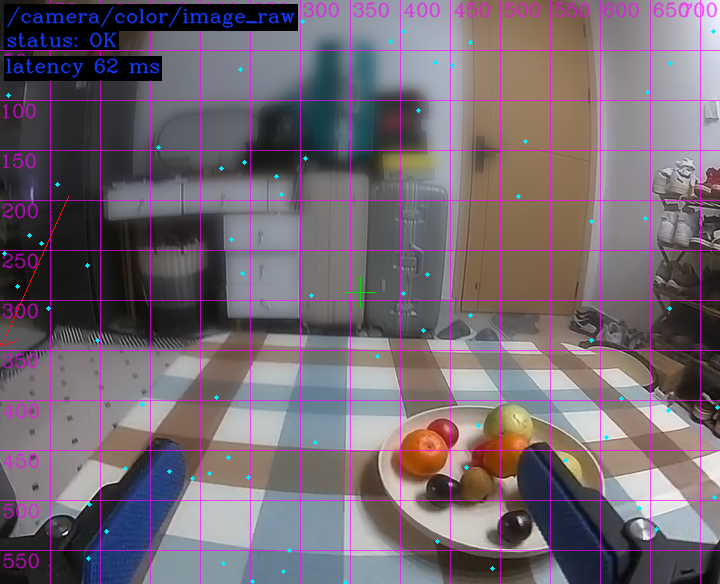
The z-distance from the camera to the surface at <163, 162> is 222 centimeters.
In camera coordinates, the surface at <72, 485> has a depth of 27 centimeters.
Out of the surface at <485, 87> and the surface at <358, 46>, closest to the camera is the surface at <358, 46>.
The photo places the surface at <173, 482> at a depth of 9 centimeters.
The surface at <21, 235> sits 188 centimeters from the camera.
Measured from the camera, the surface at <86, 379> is 147 centimeters away.
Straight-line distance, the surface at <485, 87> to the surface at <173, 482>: 270 centimeters.
